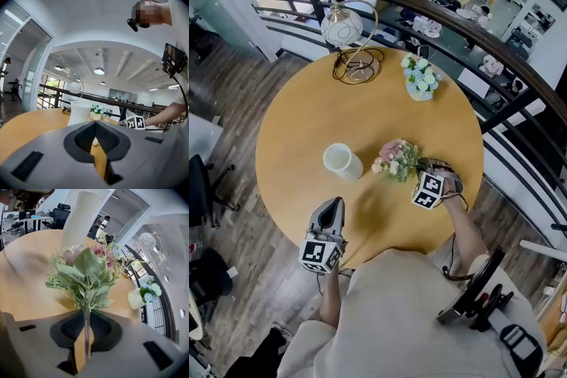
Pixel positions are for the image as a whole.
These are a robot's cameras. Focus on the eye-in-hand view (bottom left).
nearest pick (pixel (111, 298), pixel (38, 281)) ... pixel (38, 281)
extra camera distance pixel (121, 276) compared to pixel (46, 298) ... 278 millimetres
distance from camera to pixel (128, 308) ... 245 millimetres
camera range to pixel (66, 308) ... 112 millimetres
